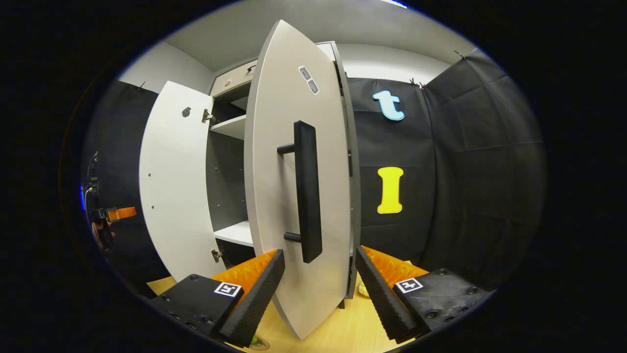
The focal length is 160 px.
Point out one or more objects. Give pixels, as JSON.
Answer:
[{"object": "long black bar handle", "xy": [308, 191]}]

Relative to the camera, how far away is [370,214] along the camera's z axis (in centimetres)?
93.6

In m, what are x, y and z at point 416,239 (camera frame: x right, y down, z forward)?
(0.704, 0.462, 0.860)

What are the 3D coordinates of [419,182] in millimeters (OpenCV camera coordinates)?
(684, 12, 872)

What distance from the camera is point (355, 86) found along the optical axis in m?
1.010

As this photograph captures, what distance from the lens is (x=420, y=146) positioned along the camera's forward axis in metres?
0.877

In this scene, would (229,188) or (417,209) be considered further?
(417,209)

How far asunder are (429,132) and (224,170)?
1277 mm

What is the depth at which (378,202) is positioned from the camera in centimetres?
92.8

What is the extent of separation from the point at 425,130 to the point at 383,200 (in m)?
0.655

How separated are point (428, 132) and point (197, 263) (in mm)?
1497

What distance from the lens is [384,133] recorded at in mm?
935

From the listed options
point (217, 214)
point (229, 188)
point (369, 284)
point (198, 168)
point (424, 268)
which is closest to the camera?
point (369, 284)

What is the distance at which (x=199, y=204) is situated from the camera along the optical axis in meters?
0.417

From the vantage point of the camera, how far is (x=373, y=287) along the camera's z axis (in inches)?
3.14

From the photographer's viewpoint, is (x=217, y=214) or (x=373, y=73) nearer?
(x=217, y=214)

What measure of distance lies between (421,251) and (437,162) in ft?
2.403

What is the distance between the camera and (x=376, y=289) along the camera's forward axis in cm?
7.3
